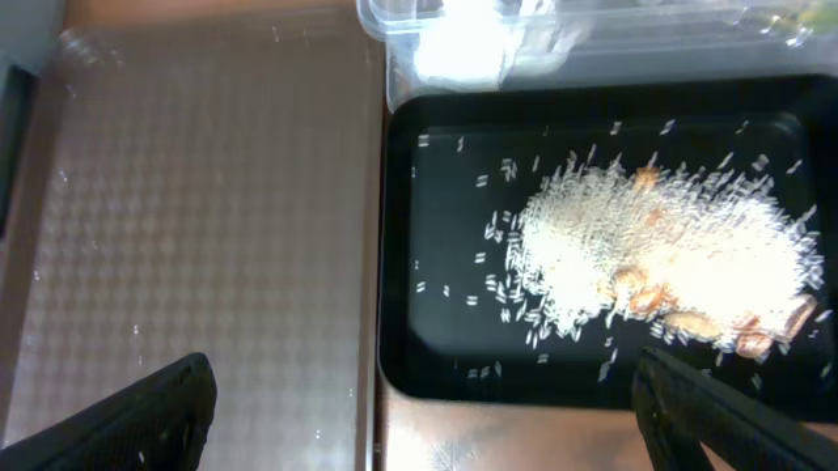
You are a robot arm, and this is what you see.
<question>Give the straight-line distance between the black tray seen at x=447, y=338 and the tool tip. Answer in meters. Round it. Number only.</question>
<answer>0.19</answer>
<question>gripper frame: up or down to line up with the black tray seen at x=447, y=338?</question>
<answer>down</answer>
